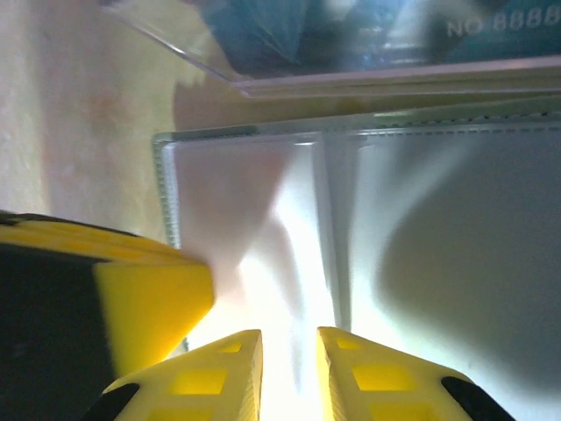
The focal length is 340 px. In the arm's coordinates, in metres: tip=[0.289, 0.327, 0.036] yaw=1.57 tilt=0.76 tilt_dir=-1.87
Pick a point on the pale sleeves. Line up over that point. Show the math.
Pale sleeves: pixel (438, 264)
Spot straight below the gripper: (321, 322)
Error right in the picture ≈ 0.031 m
Error up in the picture ≈ 0.026 m
Picture right, in the arm's axes = (cos(yaw), sin(yaw)) = (cos(1.57), sin(1.57)) = (0.001, 1.000)
Picture up, in the arm's axes = (-sin(yaw), cos(yaw)) = (-1.000, 0.001)
Move = error right · picture right + error up · picture up = 0.031 · (0.001, 1.000) + 0.026 · (-1.000, 0.001) = (-0.026, 0.031) m
New position = tip + move = (0.289, 0.327) + (-0.026, 0.031) = (0.263, 0.358) m
Distance to move = √((-0.026)² + 0.031²) = 0.040 m
Lined up before moving (within 0.02 m)? 0.040 ≥ 0.02, so no
